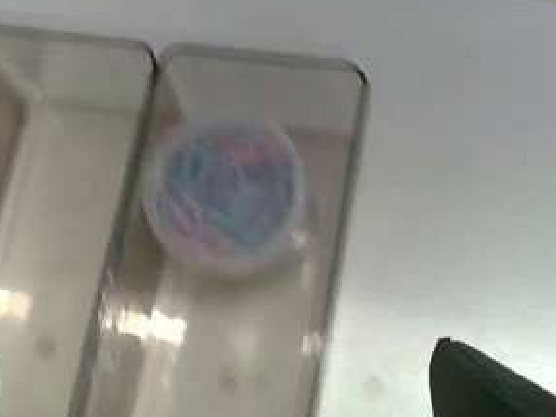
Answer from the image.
From where the picture was taken, the spot at column 520, row 309 is about thirty centimetres away.
The distance between the lens and the round jar seen at column 224, row 192 is twenty-eight centimetres.
From the lens, the spot at column 47, row 313 is about thirty-two centimetres away.
The distance between the camera and the spot at column 406, row 14 comes out to thirty-five centimetres.
From the lens, the spot at column 47, row 105 is about thirty-five centimetres away.
Looking through the camera, the spot at column 502, row 251 is about thirty-one centimetres away.
